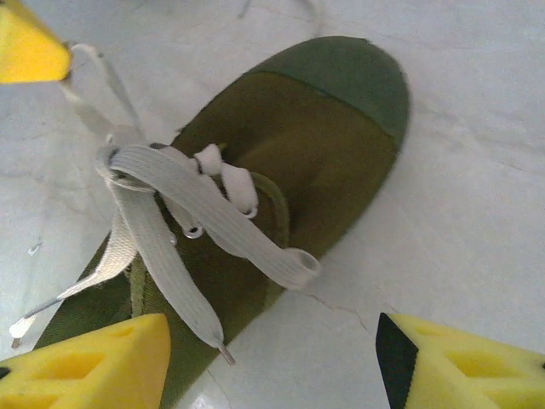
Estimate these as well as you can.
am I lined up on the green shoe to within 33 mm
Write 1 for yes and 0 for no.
0
